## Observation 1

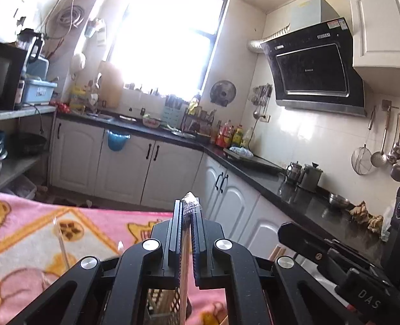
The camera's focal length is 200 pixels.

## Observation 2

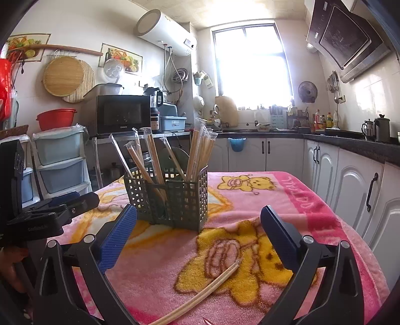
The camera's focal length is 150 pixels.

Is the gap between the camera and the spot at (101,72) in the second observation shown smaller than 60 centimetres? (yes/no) No
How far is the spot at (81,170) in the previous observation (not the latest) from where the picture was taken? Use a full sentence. The distance from the camera to the spot at (81,170) in the previous observation (not the latest) comes out to 139 centimetres.
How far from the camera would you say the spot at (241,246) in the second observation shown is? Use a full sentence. Measured from the camera, the spot at (241,246) in the second observation shown is 23 centimetres away.
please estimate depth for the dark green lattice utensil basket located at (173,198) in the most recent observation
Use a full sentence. From where the picture was taken, the dark green lattice utensil basket located at (173,198) in the most recent observation is about 29 centimetres away.
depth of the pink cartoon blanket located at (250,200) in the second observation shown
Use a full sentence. Measured from the camera, the pink cartoon blanket located at (250,200) in the second observation shown is 40 centimetres away.
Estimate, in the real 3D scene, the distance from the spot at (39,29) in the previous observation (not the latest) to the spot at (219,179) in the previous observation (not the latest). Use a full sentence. The estimated distance from the spot at (219,179) in the previous observation (not the latest) to the spot at (39,29) in the previous observation (not the latest) is 185 centimetres.
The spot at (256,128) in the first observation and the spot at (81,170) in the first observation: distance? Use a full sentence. In the real scene, the spot at (256,128) in the first observation and the spot at (81,170) in the first observation are separated by 169 centimetres, point to point.
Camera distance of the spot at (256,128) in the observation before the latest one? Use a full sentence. The camera sees the spot at (256,128) in the observation before the latest one at a depth of 197 centimetres.
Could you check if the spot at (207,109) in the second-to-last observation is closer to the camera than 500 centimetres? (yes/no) Yes
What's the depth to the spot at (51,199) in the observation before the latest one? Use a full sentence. Seen from the camera, the spot at (51,199) in the observation before the latest one lies at a depth of 127 centimetres.
